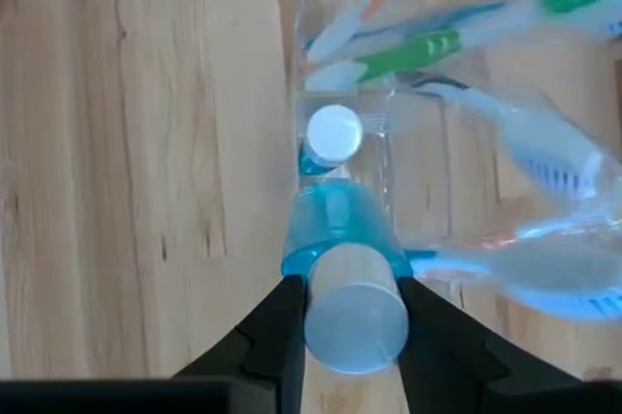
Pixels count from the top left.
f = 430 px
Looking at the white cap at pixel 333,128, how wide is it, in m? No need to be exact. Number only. 0.02
